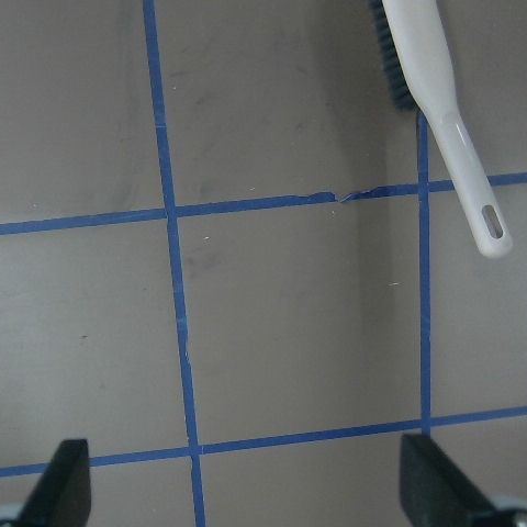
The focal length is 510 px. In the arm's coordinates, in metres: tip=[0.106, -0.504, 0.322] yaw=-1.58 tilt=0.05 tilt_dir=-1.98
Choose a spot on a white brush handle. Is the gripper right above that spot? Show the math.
White brush handle: at (415, 21)
Going straight down, the gripper lands at: (202, 286)
Gap right in the image ≈ 0.170 m
Gap up in the image ≈ 0.220 m
Image right, in the arm's axes = (cos(yaw), sin(yaw)) = (cos(-1.58), sin(-1.58)) = (-0.009, -1.000)
Image up, in the arm's axes = (-sin(yaw), cos(yaw)) = (1.000, -0.009)
Move = gap right · image right + gap up · image up = 0.170 · (-0.009, -1.000) + 0.220 · (1.000, -0.009) = (0.218, -0.172) m
Goal = tip + move = (0.106, -0.504) + (0.218, -0.172) = (0.324, -0.676) m
Length of the move = √(0.218² + (-0.172)²) = 0.278 m
Lined up (within 0.02 m)? 0.278 ≥ 0.02, so no
